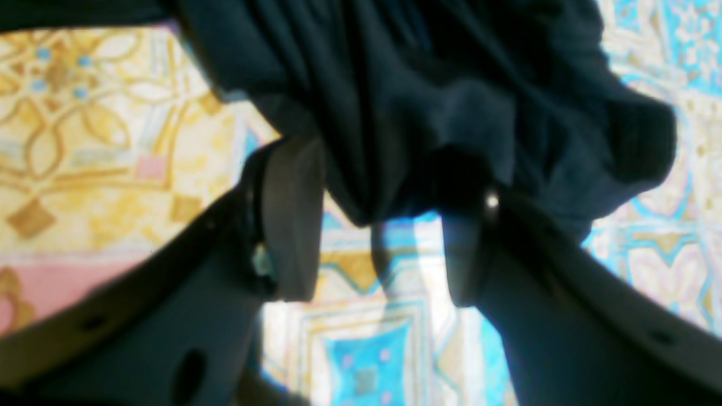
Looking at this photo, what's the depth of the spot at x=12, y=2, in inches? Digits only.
3.7
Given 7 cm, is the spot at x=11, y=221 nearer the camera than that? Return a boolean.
False
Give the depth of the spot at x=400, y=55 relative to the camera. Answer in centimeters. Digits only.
13.7
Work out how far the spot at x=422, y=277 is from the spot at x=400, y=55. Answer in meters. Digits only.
0.080
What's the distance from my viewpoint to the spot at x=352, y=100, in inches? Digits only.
4.9
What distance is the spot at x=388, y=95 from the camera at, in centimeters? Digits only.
12.8
